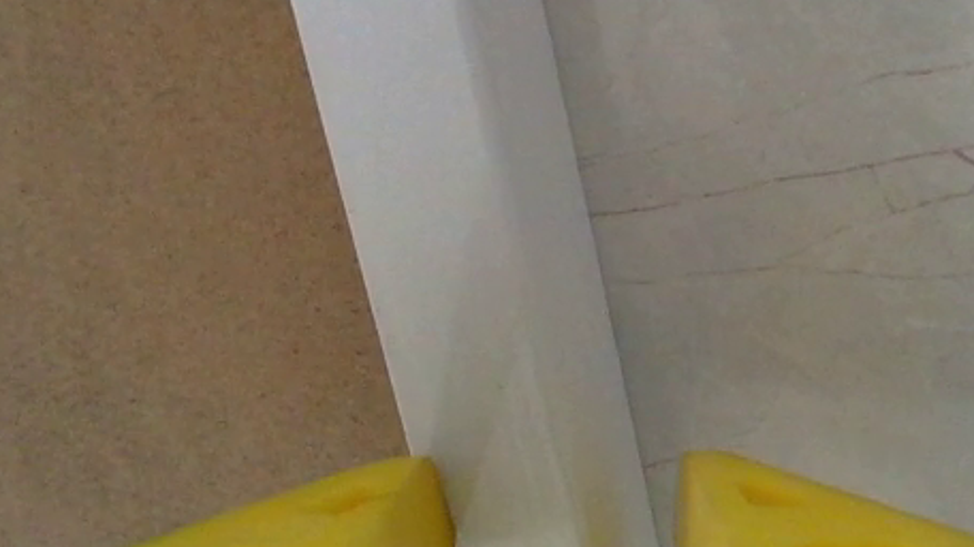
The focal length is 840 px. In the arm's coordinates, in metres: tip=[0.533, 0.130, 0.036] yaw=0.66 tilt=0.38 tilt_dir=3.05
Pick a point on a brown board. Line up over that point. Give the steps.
Brown board: pixel (118, 338)
Going straight down, the gripper lands at: (545, 496)
Offset right in the picture ≈ -0.077 m
Offset up in the picture ≈ 0.002 m
Picture right, in the arm's axes = (cos(yaw), sin(yaw)) = (cos(0.66), sin(0.66)) = (0.790, 0.613)
Picture up, in the arm's axes = (-sin(yaw), cos(yaw)) = (-0.613, 0.790)
Move = offset right · picture right + offset up · picture up = -0.077 · (0.790, 0.613) + 0.002 · (-0.613, 0.790) = (-0.062, -0.046) m
Target = tip + move = (0.533, 0.130) + (-0.062, -0.046) = (0.471, 0.084) m
Distance to move = √((-0.062)² + (-0.046)²) = 0.077 m
Already lined up (within 0.02 m)? 0.077 ≥ 0.02, so no
